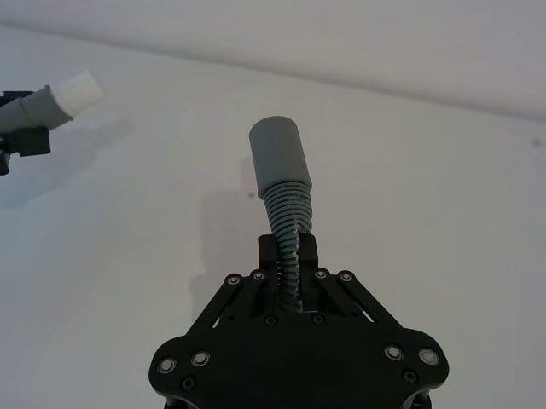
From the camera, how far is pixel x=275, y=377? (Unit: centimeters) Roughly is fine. Pixel x=275, y=377 sits about 10 cm away.
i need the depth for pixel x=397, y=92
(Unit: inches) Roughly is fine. I'd say 15 in.
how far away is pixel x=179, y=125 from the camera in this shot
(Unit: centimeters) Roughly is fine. Estimated at 36 cm.
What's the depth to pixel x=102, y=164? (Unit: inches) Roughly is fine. Approximately 13 in.
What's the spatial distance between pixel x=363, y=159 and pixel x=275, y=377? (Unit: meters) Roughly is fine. Estimated: 0.26 m.
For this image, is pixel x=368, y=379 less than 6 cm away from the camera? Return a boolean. False
